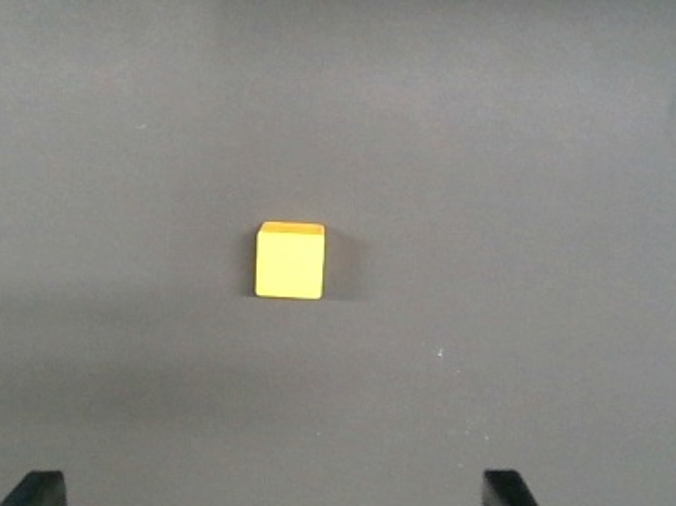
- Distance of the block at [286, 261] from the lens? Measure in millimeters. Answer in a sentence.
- In this image, the depth of the block at [286, 261] is roughly 536 mm.
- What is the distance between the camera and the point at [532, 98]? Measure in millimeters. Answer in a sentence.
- Relative to the camera, the point at [532, 98] sits at a depth of 573 mm.
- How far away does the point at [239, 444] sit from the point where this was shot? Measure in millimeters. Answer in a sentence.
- The point at [239, 444] lies at roughly 621 mm from the camera.
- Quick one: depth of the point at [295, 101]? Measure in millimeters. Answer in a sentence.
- From the viewpoint of this photo, the point at [295, 101] is 567 mm away.
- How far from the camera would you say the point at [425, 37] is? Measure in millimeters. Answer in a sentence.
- The scene depth at the point at [425, 37] is 561 mm.
